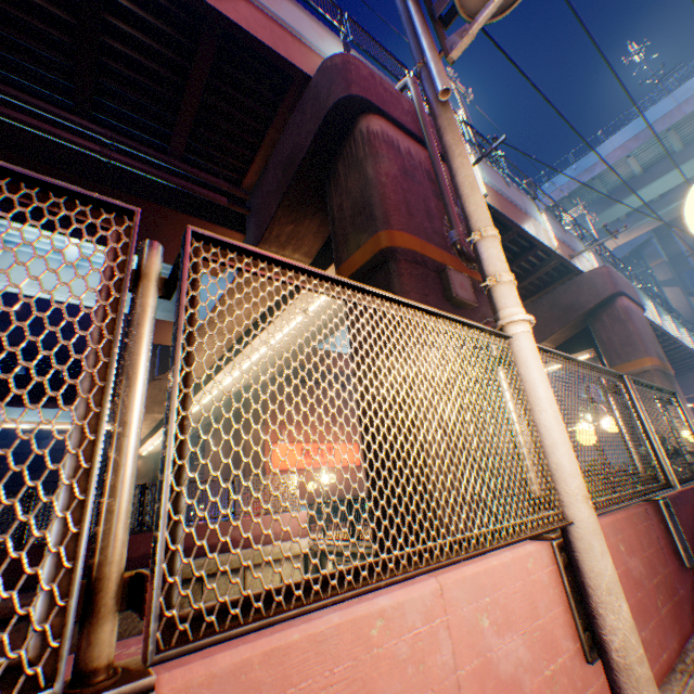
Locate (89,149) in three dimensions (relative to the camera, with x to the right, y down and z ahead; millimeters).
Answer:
(-5178, -3979, 6977)

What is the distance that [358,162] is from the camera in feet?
20.4

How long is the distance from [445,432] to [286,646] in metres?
3.55

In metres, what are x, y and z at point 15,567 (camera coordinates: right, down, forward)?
(-7.53, 5.02, 7.89)

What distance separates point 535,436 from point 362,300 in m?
1.45

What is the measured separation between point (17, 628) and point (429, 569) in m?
11.0

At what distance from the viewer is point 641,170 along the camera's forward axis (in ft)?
99.5

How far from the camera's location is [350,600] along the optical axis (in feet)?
4.35

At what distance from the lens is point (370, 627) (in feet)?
4.09

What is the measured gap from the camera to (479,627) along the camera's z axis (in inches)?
60.8

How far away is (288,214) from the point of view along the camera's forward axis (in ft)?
25.3

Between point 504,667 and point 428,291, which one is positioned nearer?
point 504,667

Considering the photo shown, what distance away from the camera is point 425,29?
11.7 feet

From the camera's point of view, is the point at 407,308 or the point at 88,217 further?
the point at 407,308

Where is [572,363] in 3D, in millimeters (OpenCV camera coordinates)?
(1992, 149, 3072)

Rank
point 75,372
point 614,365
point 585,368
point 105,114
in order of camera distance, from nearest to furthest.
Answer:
point 585,368 < point 105,114 < point 614,365 < point 75,372

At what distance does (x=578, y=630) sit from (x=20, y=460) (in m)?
47.0

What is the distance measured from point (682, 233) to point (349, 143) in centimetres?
5299

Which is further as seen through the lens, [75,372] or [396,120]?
[75,372]

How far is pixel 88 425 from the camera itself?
833mm

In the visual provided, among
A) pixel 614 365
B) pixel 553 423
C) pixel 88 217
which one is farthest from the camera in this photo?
pixel 614 365

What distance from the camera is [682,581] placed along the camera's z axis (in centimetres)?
313

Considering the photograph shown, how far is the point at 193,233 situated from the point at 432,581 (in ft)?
5.54
